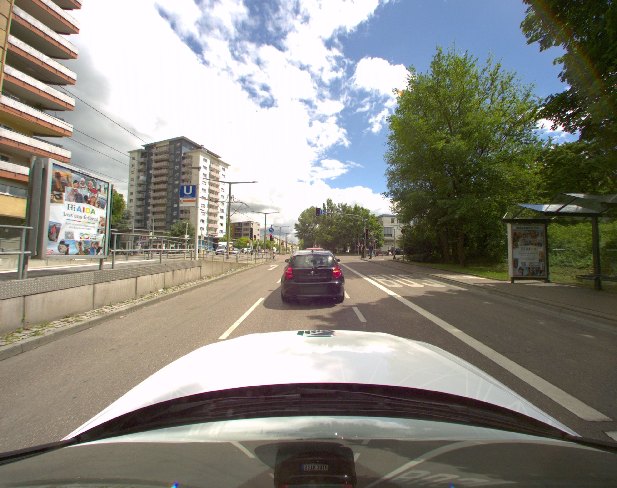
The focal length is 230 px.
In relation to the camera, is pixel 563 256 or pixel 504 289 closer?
pixel 504 289

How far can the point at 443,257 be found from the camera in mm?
19659

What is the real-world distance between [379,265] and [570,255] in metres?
10.2

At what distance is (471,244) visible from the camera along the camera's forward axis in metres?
21.9

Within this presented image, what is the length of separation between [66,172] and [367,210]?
2303 inches

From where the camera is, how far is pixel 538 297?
5.92 metres

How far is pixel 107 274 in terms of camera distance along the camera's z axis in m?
5.46

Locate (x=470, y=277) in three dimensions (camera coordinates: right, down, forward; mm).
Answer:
(6711, 1470, 9830)

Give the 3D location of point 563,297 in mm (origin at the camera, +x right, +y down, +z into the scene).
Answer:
(6515, 1394, 6012)

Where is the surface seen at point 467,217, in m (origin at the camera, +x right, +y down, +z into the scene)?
(10.07, -1.63, 15.06)

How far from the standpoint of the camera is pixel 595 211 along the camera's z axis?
723cm

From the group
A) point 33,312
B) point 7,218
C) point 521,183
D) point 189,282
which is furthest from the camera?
point 7,218

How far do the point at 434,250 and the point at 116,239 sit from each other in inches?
953

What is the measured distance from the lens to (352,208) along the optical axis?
2854 inches

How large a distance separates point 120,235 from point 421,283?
10057 mm

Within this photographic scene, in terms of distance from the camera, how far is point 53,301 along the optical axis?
4.35m

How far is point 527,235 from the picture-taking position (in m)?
8.73

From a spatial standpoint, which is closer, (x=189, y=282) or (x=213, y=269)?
(x=189, y=282)

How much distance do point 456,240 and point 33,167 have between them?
72.1 ft

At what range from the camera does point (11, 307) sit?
3.74 m

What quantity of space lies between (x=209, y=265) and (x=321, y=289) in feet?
23.7

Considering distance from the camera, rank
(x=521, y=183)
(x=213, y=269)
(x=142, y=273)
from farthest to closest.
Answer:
(x=521, y=183)
(x=213, y=269)
(x=142, y=273)

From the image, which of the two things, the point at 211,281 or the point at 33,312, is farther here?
the point at 211,281
